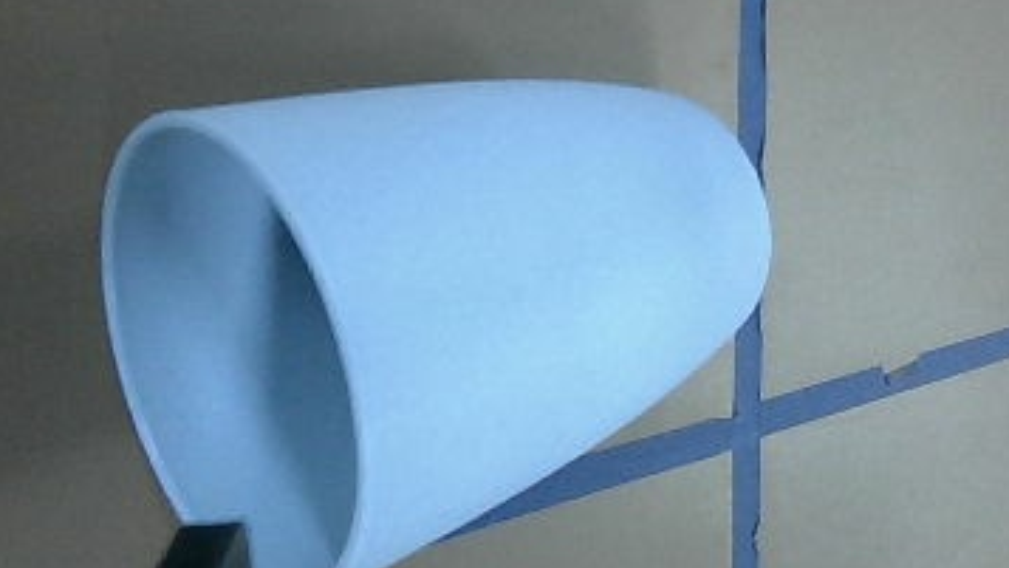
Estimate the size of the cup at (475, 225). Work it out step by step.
Actual span: about 11.5 cm
Endpoints: (134, 419), (690, 104)
Apparent span = sqrt((690 - 134)^2 + (419 - 104)^2) = 639 px
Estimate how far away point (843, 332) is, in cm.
35.5
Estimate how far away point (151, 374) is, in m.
0.224
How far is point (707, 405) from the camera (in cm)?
32.7
